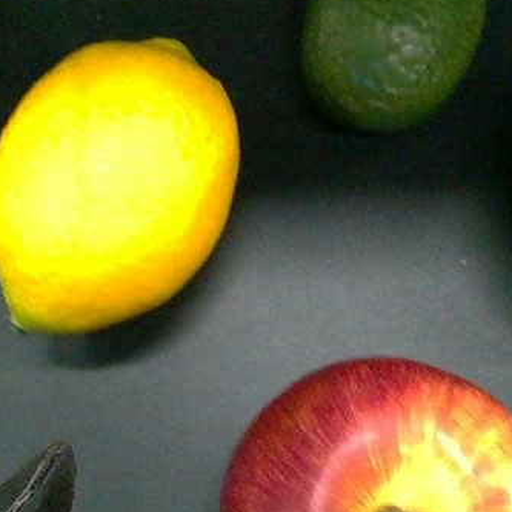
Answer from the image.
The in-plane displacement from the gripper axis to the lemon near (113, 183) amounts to 4.7 centimetres left and 2.5 centimetres up.
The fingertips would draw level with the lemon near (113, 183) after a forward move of 7.3 centimetres.
